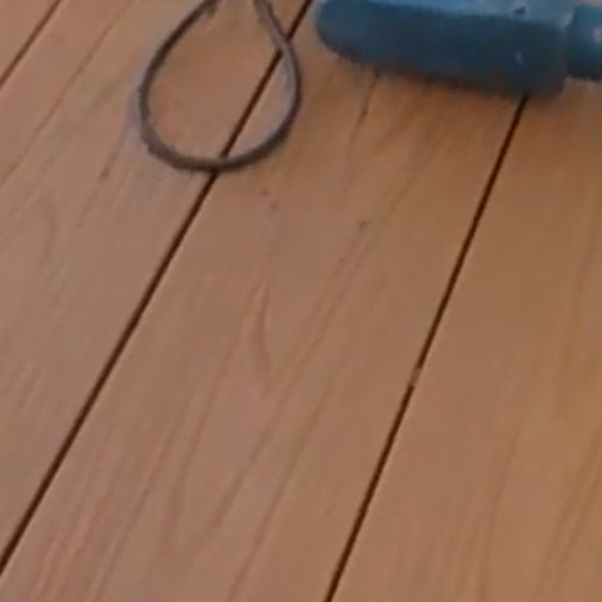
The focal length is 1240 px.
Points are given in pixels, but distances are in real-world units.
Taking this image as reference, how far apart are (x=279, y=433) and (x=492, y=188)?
0.579ft

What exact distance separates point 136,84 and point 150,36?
0.130ft

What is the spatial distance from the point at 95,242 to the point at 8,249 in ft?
0.149

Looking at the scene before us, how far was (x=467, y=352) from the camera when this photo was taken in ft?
1.964

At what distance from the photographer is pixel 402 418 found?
0.579 metres

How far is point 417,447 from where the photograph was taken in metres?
0.571

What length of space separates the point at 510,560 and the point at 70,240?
285 millimetres

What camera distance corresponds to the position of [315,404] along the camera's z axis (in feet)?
1.927

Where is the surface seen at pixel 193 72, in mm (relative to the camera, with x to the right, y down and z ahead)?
(-61, -131, 719)

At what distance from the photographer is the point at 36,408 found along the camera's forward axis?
1.978 ft

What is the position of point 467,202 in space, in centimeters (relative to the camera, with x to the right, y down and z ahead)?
(8.7, -5.1, 64.5)

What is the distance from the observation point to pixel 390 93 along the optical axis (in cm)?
69.0

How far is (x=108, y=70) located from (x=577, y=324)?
12.19 inches

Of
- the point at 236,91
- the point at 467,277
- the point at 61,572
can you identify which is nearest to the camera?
the point at 61,572

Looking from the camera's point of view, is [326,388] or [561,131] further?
[561,131]

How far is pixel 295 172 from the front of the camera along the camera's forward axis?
67.0cm

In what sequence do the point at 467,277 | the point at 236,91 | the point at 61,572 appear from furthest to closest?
the point at 236,91, the point at 467,277, the point at 61,572

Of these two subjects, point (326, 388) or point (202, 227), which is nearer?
point (326, 388)

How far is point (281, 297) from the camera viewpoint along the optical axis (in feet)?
2.034

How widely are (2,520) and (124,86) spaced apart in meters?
0.267

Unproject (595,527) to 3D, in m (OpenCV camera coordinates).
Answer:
(0.132, 0.101, 0.546)

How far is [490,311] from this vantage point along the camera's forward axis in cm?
61.0
